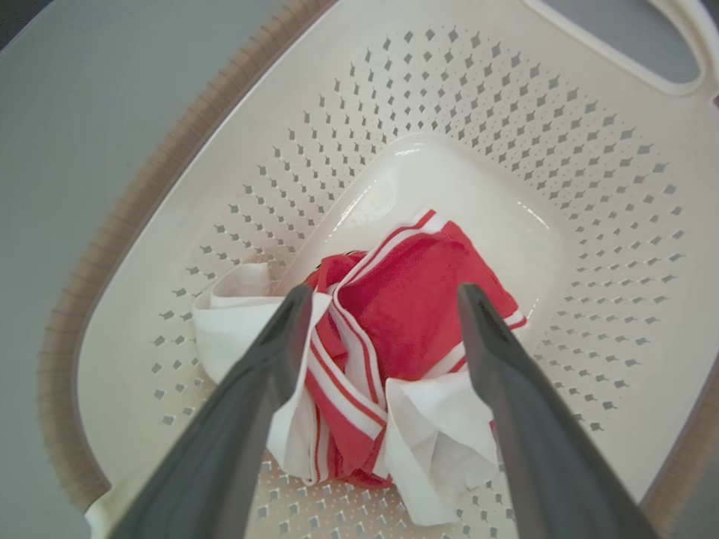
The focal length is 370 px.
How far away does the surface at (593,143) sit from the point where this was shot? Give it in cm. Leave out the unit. 18.5
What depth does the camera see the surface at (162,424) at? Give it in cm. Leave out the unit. 17.7
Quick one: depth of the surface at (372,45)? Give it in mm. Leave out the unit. 179
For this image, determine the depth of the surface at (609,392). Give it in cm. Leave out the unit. 17.4
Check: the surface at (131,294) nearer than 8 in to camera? yes
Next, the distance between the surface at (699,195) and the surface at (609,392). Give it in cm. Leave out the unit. 10.3
